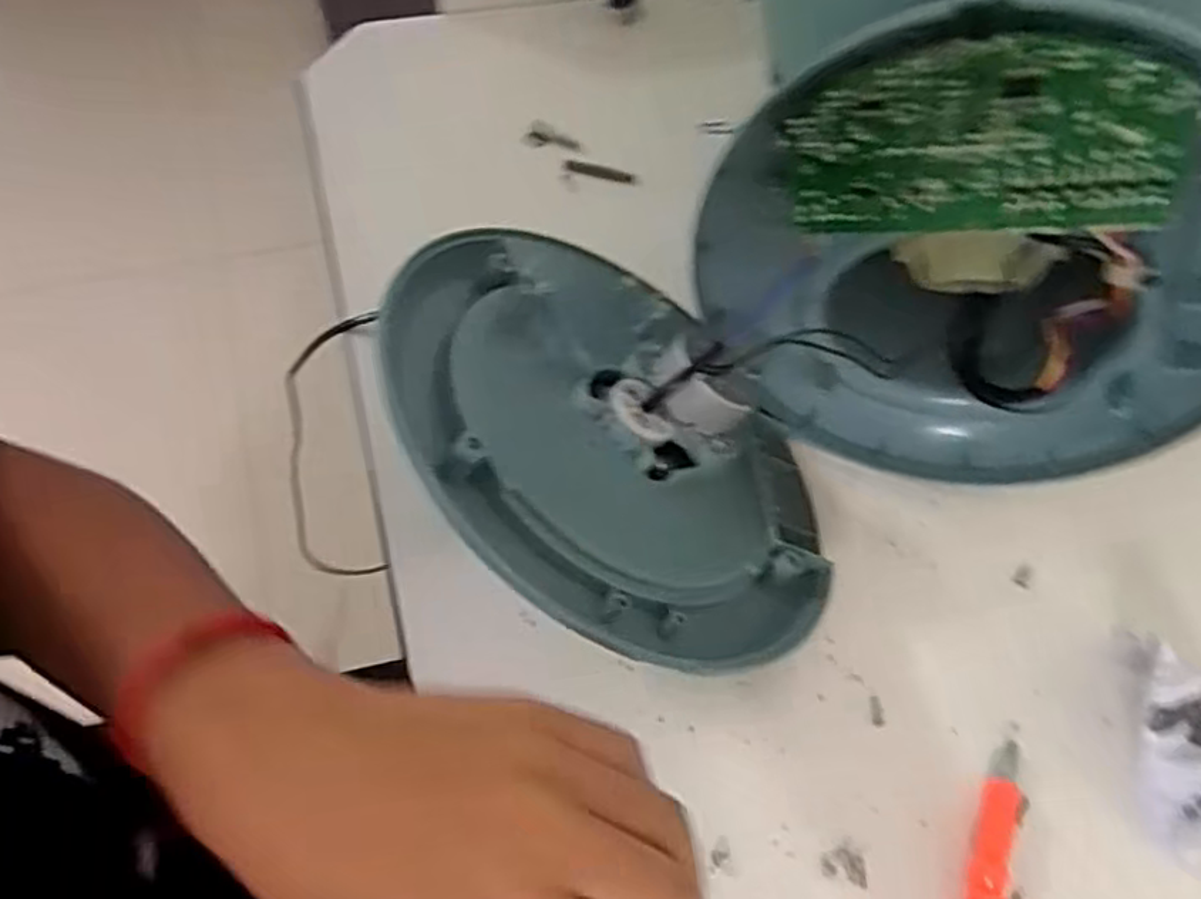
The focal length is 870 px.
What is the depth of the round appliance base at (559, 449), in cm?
38.9
